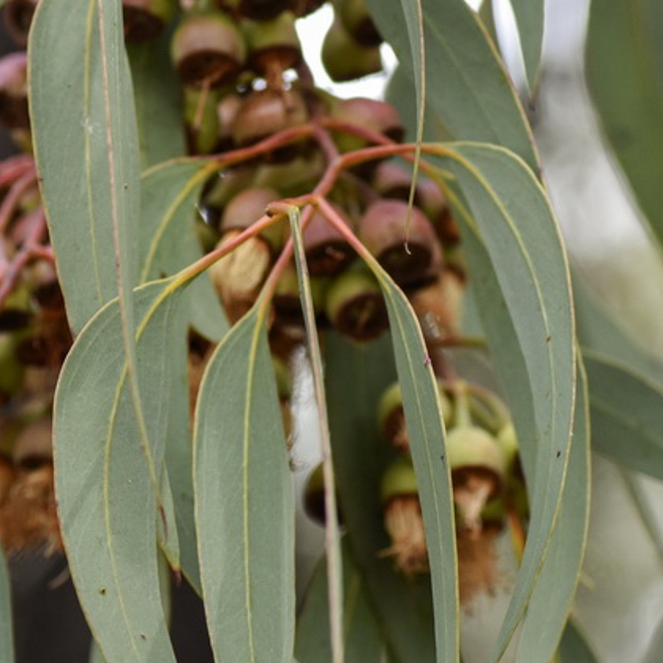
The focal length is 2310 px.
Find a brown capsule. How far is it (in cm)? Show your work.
Pixel: (401, 242)
Endpoints: (371, 204), (431, 280)
Apparent size = √((431 - 371)² + (280 - 204)²) = 97 px
Physical size ≈ 1.5 cm
Depth = focal length × physical size / apparent size = 2310 × 1.5 / 97 = 35.7 cm
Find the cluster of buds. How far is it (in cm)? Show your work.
Pixel: (469, 482)
Endpoints: (455, 382), (463, 600)
Apparent size = √((463 - 455)² + (600 - 382)²) = 218 px
Physical size ≈ 3.6 cm
Depth = focal length × physical size / apparent size = 2310 × 3.6 / 218 = 38.1 cm
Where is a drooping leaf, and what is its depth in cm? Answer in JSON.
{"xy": [250, 570], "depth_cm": 31.9}
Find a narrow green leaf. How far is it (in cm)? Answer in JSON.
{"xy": [130, 561], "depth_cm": 31.5}
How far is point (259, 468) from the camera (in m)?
0.330
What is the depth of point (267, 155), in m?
0.368
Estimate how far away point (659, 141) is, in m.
0.492
